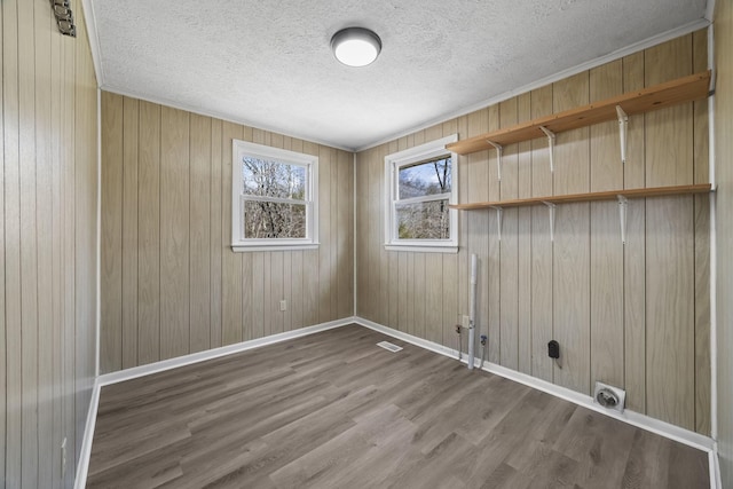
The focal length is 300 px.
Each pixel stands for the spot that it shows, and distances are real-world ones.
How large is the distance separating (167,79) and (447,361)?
11.4 feet

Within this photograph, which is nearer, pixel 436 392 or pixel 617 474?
pixel 617 474

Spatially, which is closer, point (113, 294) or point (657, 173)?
point (657, 173)

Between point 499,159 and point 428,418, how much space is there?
2167 millimetres

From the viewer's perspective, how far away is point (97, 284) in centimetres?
235

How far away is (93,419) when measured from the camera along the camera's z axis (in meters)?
1.96

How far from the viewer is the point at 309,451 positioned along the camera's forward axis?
1.71 m

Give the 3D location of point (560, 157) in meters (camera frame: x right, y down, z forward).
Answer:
(1.49, -0.67, 2.29)

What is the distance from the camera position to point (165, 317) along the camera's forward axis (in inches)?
108

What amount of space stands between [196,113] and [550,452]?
3.86 metres

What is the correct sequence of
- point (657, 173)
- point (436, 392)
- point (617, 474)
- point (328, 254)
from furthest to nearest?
1. point (328, 254)
2. point (436, 392)
3. point (657, 173)
4. point (617, 474)

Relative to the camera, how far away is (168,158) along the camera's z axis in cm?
277

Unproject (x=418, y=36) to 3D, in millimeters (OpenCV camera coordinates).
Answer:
(329, -1314, 1877)

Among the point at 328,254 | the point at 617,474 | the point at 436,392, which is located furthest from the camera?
the point at 328,254

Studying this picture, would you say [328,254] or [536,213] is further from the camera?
[328,254]

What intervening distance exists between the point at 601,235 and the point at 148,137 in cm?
375

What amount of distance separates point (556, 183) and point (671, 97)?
0.76 metres

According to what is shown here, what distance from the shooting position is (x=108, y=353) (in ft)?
8.12

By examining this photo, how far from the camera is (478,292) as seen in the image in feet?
9.29

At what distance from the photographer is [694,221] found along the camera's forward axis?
1.76 metres

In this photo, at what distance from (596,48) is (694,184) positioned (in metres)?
1.07

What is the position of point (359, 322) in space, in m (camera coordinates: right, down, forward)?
(-0.10, 1.09, 4.16)

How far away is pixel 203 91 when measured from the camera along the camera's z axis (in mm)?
2559
